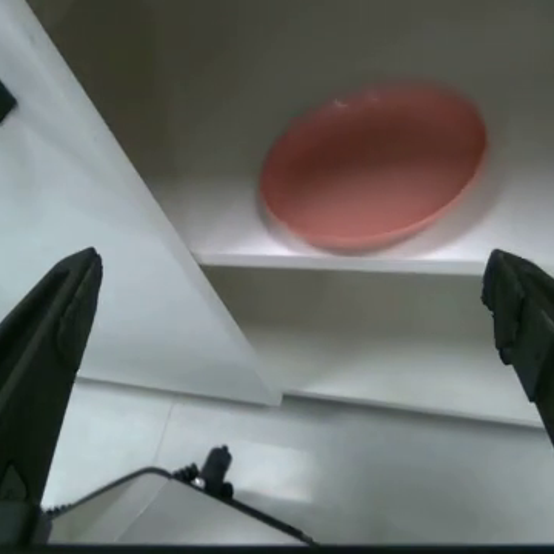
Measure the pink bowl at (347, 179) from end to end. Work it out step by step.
Actual span ~ 16.4 cm
Endpoints: (275, 216), (478, 114)
Apparent span = sqrt((478 - 275)**2 + (216 - 114)**2) = 227 px
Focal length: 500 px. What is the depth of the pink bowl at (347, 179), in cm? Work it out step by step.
Depth = focal length * actual span / apparent span = 500 * 16.4 / 227 = 36.1 cm
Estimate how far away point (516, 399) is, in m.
0.540
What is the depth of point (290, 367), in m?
0.637
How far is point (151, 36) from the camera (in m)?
0.580
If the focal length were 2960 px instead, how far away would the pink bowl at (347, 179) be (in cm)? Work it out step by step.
Depth = focal length * actual span / apparent span = 2960 * 16.4 / 227 = 213.9 cm
